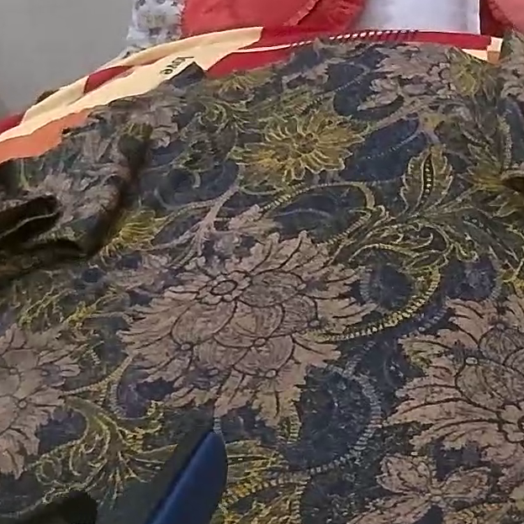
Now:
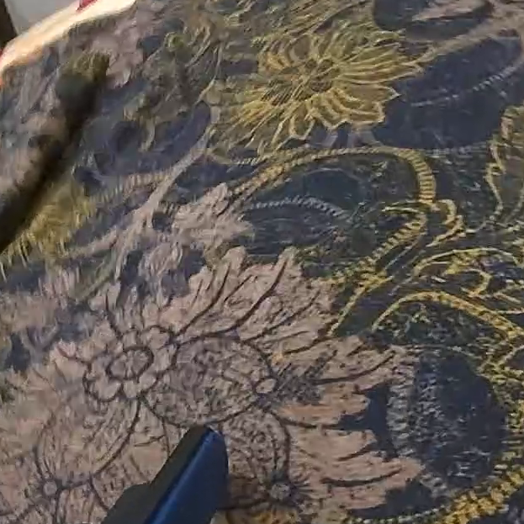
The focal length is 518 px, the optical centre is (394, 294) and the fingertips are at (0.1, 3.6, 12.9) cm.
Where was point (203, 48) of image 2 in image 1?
[223, 124]
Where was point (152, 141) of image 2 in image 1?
[200, 183]
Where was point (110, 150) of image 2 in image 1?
[170, 188]
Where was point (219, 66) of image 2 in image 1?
[237, 137]
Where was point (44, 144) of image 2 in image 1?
[118, 183]
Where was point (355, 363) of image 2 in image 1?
[342, 274]
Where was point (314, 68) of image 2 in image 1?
[301, 139]
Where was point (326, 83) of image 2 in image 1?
[309, 148]
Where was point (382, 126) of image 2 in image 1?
[343, 171]
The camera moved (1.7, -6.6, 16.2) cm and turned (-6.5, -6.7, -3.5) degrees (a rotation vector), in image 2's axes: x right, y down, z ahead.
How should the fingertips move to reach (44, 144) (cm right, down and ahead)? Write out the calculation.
Match in image 1: (118, 183)
Lens distortion: too large to triangulate
Depth by eye ≈ 23.4 cm
Right of the camera ≈ -19.7 cm
Down from the camera ≈ -8.5 cm
Offset = (right, down, depth) - fingertips = (-19.7, -8.5, 23.4) - (0.1, 3.6, 12.9) = (-19.8, -12.1, 10.5) cm
If I closed now, would that point be between the fingertips? no
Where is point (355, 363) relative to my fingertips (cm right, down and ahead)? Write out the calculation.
Match in image 1: (342, 274)
Lens distortion: small
With the camera's turn undone = (342, 274) rotated by (6.5, 6.7, 3.5) degrees = (406, 214)
Disparity in y = 214 - 363 = -149 px
Pixels from centre = 214 - 294 = -80 px
Depth = (focal length · move down - pixels from centre · move ahead) / disparity = (518 · (-6.6) - (-80) · 16.2) / (-149) = (-3418.8 - (-1296)) / (-149) = -2122.8 / (-149) = 14.2 cm
Right of the camera = (x - centre x) · depth / focal length = (355 - 394) · 14.2 / 518 = -1.1 cm
Down from the camera = (y - centre y) · depth / focal length = (363 - 294) · 14.2 / 518 = 1.9 cm
Offset = (right, down, depth) - fingertips = (-1.1, 1.9, 14.2) - (0.1, 3.6, 12.9) = (-1.2, -1.7, 1.3) cm
If I closed now, would that point be between the fingertips? no
